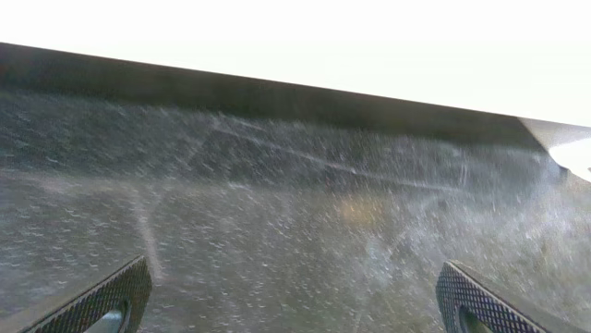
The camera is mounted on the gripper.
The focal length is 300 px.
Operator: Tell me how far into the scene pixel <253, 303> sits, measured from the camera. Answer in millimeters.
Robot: The camera is 205 mm from pixel <253, 303>.
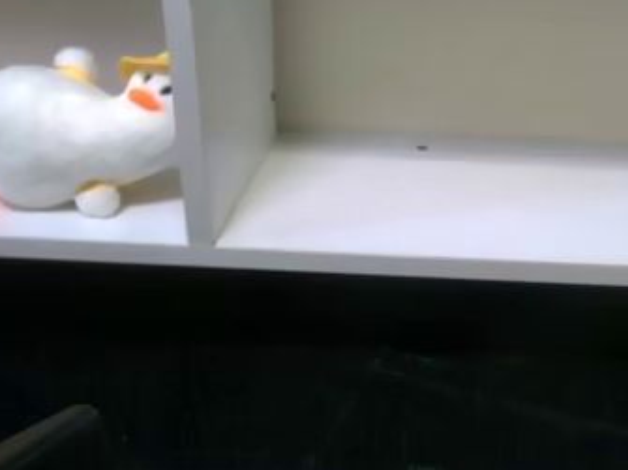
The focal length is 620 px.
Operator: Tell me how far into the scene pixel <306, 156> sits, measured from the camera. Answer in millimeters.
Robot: The camera is 428 mm from pixel <306, 156>.
